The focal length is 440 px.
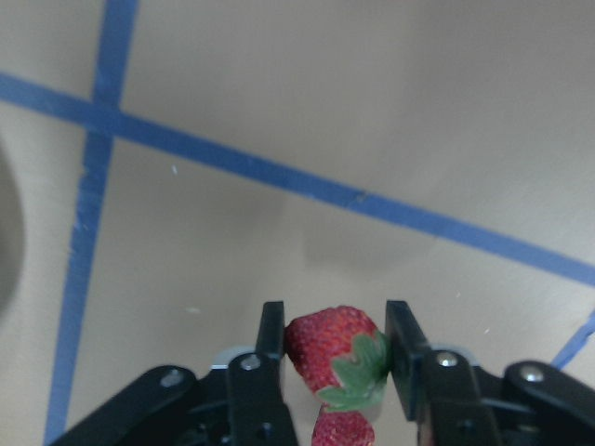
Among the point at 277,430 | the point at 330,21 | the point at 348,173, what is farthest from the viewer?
the point at 348,173

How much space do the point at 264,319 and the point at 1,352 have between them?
143 millimetres

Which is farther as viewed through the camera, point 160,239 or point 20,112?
point 160,239

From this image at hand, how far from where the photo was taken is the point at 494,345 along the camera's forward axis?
21.7 cm

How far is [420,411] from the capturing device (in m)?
0.11

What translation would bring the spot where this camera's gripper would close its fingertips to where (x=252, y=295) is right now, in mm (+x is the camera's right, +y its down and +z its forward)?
(-35, -6, 34)

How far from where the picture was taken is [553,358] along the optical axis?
0.23m

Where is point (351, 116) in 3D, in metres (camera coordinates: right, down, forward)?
(0.017, -0.039, 0.159)

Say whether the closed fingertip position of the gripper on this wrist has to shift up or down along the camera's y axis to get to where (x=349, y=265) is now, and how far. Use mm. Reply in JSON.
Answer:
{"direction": "up", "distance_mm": 20}

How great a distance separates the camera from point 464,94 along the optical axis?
158 mm

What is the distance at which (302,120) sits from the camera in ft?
0.52

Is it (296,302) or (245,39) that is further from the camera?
(296,302)

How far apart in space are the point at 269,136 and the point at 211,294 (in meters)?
0.08

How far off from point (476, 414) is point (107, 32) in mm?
150

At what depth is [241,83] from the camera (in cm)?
15.2

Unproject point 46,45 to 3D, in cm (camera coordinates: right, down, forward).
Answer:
(-8.5, -5.8, 14.2)

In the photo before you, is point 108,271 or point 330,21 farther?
point 108,271

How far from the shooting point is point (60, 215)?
170mm

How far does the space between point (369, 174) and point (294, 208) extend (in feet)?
0.11

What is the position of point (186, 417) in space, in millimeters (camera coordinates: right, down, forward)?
(-27, 45, 101)

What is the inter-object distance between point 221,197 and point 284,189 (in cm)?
2.5

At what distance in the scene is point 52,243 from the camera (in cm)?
17.5

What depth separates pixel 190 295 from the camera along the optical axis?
0.19 meters

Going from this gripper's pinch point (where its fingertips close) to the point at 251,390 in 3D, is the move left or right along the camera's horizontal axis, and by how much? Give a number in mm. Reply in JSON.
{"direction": "left", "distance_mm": 24}

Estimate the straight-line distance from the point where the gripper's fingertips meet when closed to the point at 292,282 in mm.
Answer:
39

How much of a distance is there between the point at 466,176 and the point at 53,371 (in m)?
0.21

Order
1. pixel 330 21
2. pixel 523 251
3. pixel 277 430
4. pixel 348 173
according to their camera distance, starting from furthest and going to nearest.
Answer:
1. pixel 523 251
2. pixel 348 173
3. pixel 330 21
4. pixel 277 430
